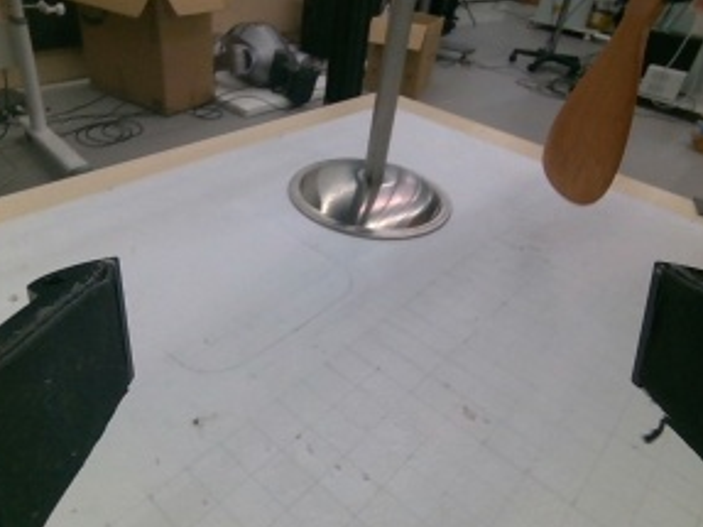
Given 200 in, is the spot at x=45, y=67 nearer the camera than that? Yes
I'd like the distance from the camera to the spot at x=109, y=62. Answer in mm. 2286 mm
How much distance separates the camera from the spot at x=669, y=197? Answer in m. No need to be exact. 0.60 m
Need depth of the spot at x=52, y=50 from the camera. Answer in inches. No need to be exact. 91 in
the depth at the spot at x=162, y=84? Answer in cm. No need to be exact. 218 cm
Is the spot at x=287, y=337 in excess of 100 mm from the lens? Yes
